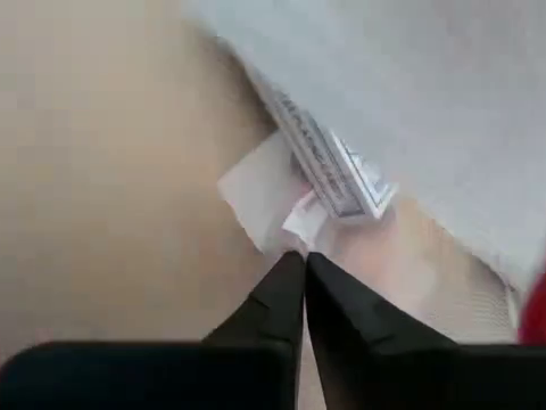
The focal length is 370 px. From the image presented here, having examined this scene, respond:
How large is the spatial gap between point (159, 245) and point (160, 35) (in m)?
0.067

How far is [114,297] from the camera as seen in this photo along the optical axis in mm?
100

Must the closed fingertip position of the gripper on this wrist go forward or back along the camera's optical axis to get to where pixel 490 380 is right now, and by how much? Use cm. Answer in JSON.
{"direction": "back", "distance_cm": 7.5}

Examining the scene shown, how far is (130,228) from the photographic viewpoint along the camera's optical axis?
0.105 m

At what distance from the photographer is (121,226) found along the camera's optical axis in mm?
103

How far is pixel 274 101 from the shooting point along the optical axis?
13.8 cm

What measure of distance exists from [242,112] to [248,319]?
0.297ft

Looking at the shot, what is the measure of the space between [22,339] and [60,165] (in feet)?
0.142

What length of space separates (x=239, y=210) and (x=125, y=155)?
42 mm

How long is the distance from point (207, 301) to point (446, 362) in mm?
91

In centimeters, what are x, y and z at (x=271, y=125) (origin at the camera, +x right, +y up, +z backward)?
(-0.1, 3.1, -14.6)

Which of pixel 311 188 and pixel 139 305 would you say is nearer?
pixel 139 305

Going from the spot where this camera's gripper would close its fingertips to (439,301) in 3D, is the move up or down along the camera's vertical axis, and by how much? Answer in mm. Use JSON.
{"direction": "down", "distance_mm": 33}

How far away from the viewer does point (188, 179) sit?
118 millimetres

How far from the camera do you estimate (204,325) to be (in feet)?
0.382

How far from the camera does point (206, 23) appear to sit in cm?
13.2

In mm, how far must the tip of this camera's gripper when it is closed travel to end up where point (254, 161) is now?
47

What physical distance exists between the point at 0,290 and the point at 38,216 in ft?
0.062

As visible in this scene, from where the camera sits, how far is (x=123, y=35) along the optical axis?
109 mm

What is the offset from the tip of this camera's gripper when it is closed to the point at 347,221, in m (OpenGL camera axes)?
(0.021, 0.011, -0.042)

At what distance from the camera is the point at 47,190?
0.093 meters

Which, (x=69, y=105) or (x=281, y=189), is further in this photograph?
(x=281, y=189)

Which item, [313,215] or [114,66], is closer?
[114,66]

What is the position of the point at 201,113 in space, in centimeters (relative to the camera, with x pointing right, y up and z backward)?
(-2.4, 3.1, -12.4)

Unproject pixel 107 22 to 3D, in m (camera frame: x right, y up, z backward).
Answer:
(-0.049, 0.053, -0.107)
